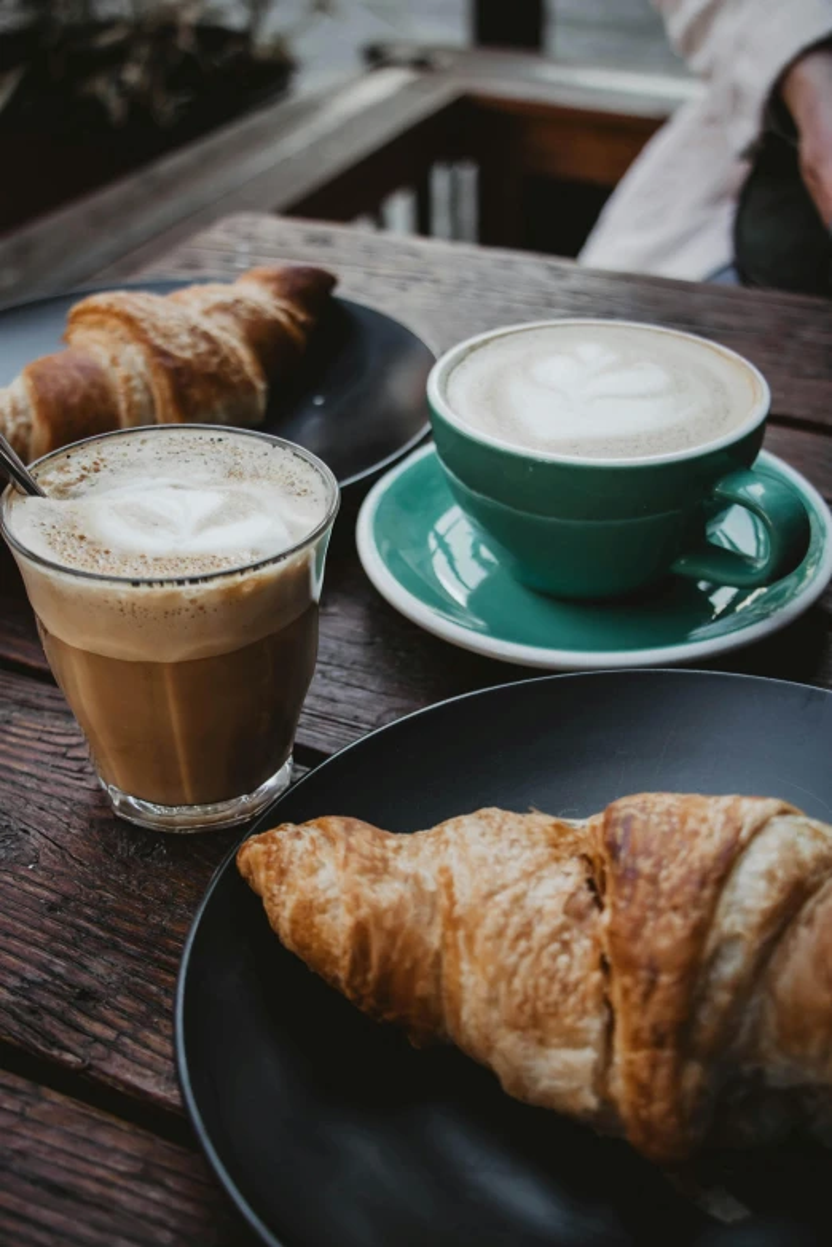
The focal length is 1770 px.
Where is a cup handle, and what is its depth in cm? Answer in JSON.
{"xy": [775, 524], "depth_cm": 51.8}
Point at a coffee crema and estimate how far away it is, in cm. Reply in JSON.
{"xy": [600, 389], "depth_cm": 57.3}
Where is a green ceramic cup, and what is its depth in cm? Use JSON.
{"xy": [619, 499], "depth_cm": 52.5}
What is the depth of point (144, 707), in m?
0.471
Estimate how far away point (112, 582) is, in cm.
44.3
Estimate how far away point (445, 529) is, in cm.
59.5
